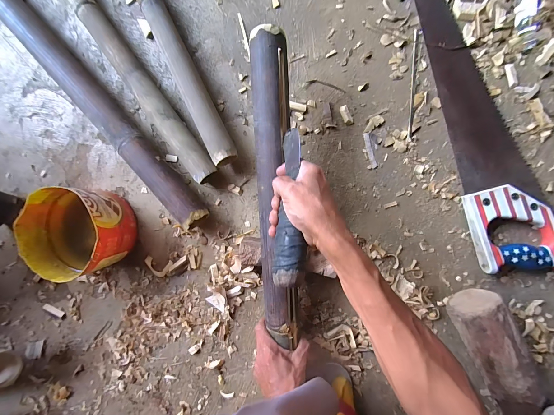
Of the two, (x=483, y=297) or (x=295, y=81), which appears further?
(x=295, y=81)

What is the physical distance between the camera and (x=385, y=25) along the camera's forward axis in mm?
434

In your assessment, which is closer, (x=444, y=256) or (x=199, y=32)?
(x=444, y=256)

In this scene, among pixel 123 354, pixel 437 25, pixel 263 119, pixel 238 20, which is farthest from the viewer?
pixel 123 354

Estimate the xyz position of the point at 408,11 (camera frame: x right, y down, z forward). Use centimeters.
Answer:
(21.0, -31.2, 42.6)

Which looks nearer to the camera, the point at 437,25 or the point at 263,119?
the point at 263,119

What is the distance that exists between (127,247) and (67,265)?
10.9cm

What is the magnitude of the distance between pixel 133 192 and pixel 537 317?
0.72 m

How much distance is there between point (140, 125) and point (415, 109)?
48.5 centimetres

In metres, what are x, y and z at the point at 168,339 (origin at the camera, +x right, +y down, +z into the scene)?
(-0.209, 0.257, 0.509)

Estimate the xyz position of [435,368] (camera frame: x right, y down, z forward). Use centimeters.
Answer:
(14.5, 14.7, 23.7)

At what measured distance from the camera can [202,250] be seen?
49.5cm

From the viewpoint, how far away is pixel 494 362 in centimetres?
36.4

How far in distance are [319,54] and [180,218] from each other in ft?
1.19

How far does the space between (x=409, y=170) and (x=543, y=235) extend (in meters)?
0.21

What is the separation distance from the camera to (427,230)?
43.5 cm

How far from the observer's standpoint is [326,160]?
459 millimetres

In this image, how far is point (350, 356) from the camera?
458 mm

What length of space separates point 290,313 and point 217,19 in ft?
1.69

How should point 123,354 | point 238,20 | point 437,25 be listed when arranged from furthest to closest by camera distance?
point 123,354 → point 238,20 → point 437,25

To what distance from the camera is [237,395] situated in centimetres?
48.8

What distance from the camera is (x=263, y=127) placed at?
1.222 ft

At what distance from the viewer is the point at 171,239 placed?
0.50 meters
